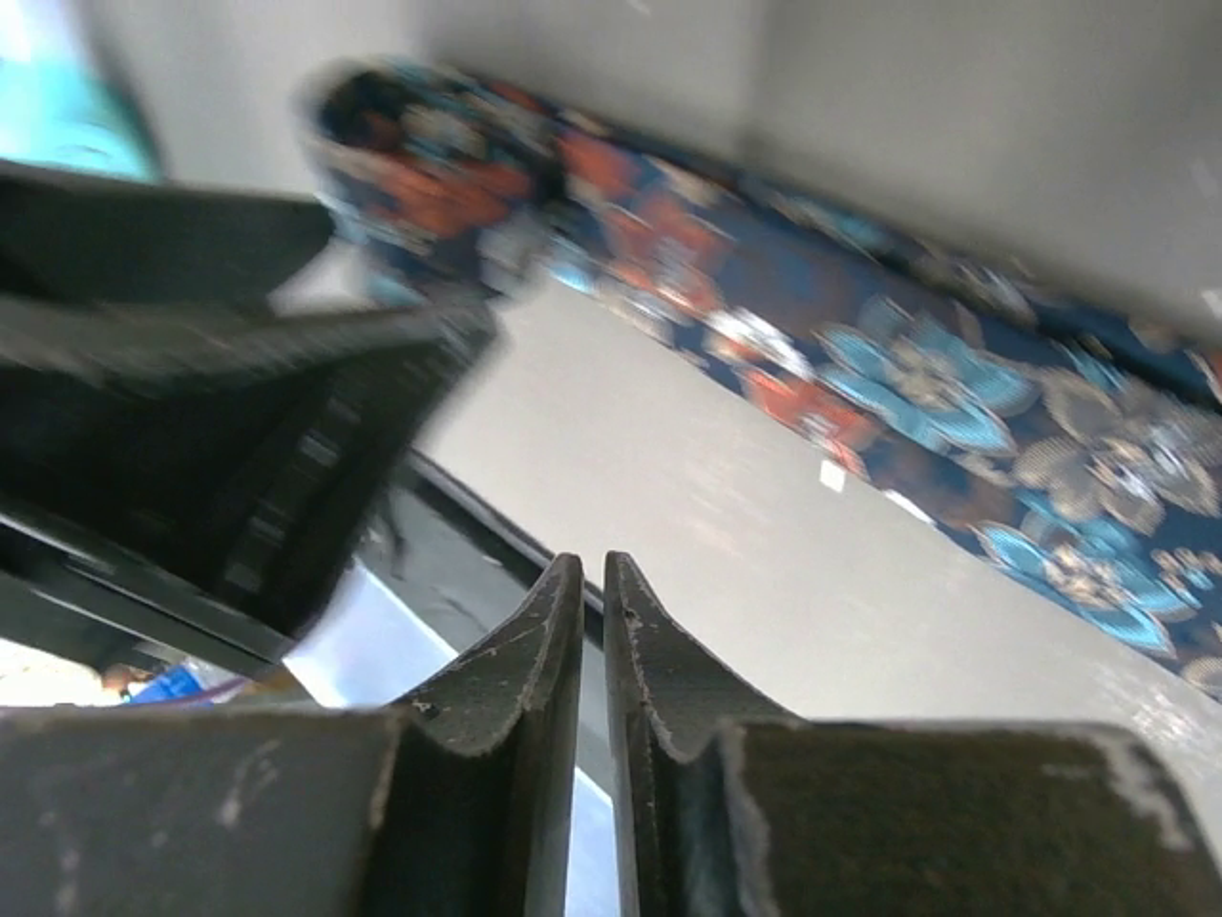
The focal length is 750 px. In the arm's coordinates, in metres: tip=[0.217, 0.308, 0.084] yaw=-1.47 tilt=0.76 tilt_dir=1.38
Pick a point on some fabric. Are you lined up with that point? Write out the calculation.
Fabric: pixel (1045, 425)
Spot straight below the gripper: (774, 423)
Gap right in the image ~ 0.057 m
Gap up in the image ~ 0.030 m
Image right, in the arm's axes = (cos(yaw), sin(yaw)) = (cos(-1.47), sin(-1.47)) = (0.101, -0.995)
Image up, in the arm's axes = (-sin(yaw), cos(yaw)) = (0.995, 0.101)
Move = gap right * image right + gap up * image up = 0.057 * (0.101, -0.995) + 0.030 * (0.995, 0.101) = (0.036, -0.054) m
Goal = tip + move = (0.217, 0.308) + (0.036, -0.054) = (0.253, 0.254) m
Length of the move = sqrt(0.036**2 + (-0.054)**2) = 0.065 m
Lined up (within 0.02 m)? 0.065 >= 0.02, so no
